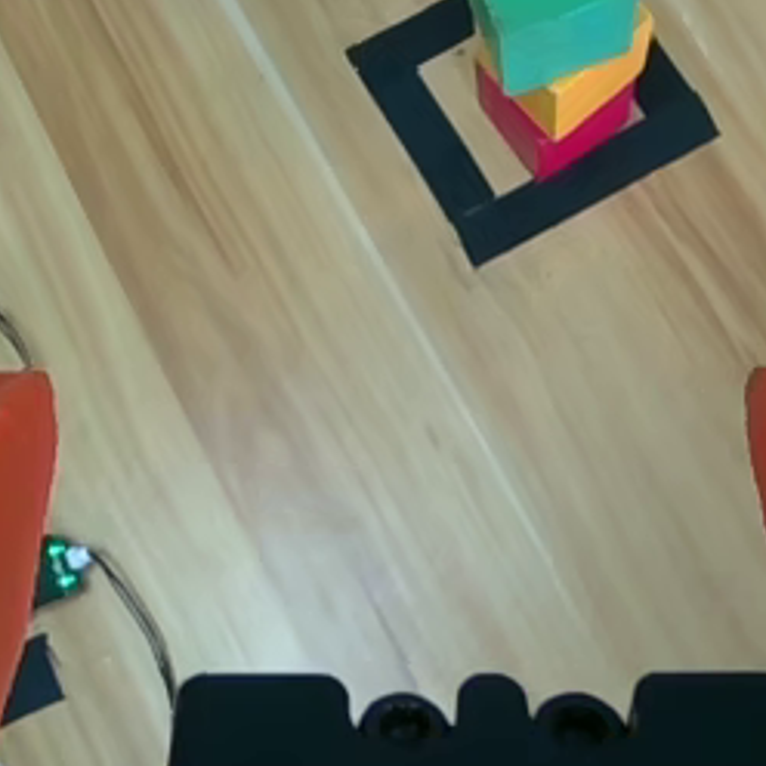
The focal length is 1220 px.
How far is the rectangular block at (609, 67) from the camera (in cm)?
38.7
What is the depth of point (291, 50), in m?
0.474
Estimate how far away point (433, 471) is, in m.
0.432
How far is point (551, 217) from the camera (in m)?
0.445
